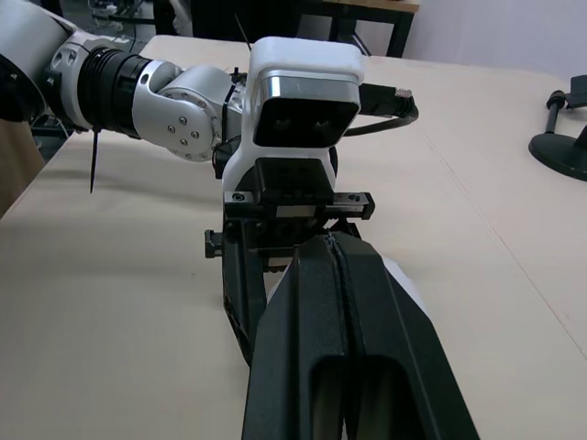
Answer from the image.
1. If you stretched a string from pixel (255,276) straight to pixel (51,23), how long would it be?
25.0 cm
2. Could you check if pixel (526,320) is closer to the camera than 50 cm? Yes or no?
yes
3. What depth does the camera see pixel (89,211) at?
27.5 cm
